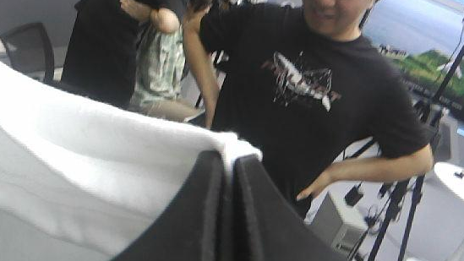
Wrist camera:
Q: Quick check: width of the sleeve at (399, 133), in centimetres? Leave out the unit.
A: 10.4
